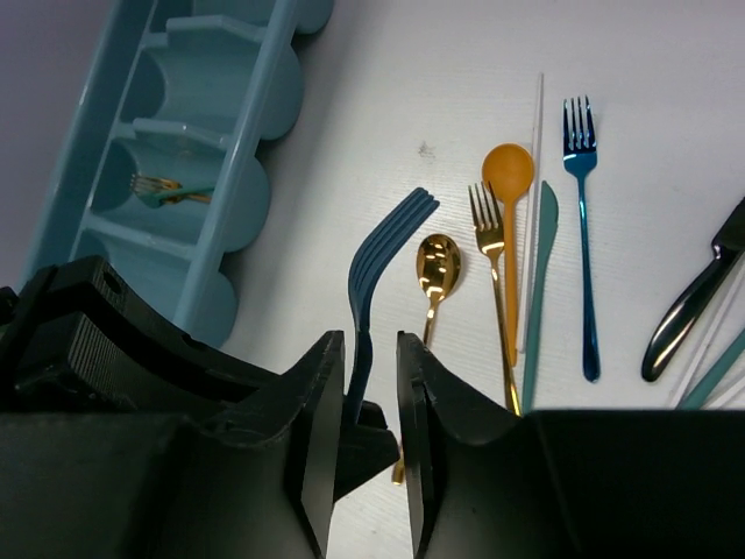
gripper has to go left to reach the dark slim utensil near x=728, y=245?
nope
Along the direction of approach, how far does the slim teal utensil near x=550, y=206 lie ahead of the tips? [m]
around 0.196m
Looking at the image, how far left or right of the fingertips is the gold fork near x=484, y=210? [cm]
right by 9.5cm
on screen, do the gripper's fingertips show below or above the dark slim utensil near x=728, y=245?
below
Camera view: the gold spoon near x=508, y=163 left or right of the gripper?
right
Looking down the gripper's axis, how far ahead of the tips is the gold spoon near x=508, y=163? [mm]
around 228mm
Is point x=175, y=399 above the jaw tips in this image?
nope
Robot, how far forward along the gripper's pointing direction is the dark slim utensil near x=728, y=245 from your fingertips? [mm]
around 132mm
